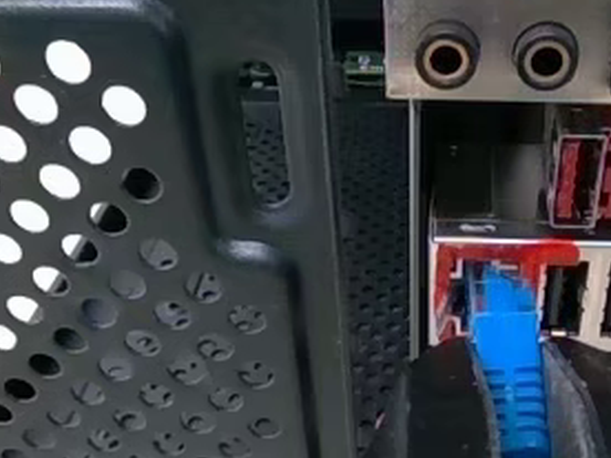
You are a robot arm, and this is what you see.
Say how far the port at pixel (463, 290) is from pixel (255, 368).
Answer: Close to 3.3 cm.
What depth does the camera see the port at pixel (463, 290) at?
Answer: It's roughly 12.0 cm from the lens.
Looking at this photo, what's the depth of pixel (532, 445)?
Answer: Around 8.5 cm.
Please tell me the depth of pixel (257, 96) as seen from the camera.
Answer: It's about 11.0 cm away.
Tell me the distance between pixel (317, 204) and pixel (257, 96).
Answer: Somewhere around 1.6 cm.
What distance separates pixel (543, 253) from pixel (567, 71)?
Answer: I'd say 2.7 cm.
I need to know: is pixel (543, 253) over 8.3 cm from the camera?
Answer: Yes.
